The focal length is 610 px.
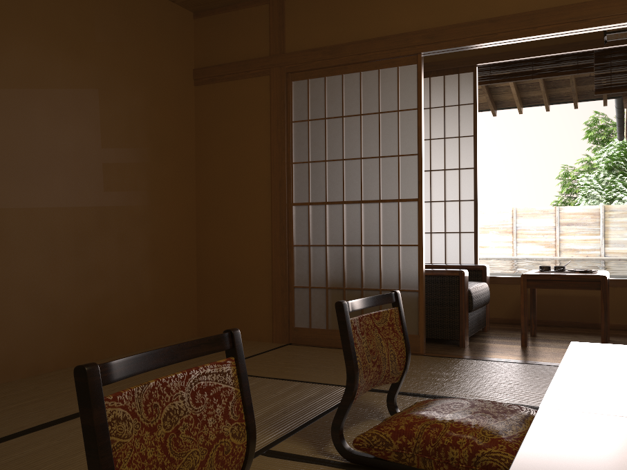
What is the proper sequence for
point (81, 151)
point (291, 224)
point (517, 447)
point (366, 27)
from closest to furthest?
point (517, 447) < point (81, 151) < point (366, 27) < point (291, 224)

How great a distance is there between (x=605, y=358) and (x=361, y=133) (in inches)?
98.2

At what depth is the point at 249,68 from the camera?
450 centimetres

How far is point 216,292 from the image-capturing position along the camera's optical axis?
4.66 metres

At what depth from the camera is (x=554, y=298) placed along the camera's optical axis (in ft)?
16.9

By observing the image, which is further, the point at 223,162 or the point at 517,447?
the point at 223,162

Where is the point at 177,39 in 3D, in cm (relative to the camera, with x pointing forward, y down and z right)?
(457, -145, -101)

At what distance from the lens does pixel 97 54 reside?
3.88 m

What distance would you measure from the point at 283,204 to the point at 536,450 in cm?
335

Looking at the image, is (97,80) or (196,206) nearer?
(97,80)

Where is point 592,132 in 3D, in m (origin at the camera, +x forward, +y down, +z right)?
(18.55, -3.11, 8.46)

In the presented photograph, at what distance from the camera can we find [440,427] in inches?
75.9

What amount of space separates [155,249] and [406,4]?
7.77ft

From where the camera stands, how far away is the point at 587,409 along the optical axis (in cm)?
142

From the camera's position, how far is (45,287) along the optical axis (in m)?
3.51

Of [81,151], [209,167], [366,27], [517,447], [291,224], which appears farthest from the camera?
[209,167]

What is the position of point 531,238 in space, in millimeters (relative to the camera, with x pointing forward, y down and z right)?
(11017, 69, 3924)

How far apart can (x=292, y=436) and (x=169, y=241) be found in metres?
2.44

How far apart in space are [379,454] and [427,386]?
47.2 inches

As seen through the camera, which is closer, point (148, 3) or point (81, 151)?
point (81, 151)

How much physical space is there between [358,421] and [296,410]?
311mm

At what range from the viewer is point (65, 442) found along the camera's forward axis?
7.58 ft

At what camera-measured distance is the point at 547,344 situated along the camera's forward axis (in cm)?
425
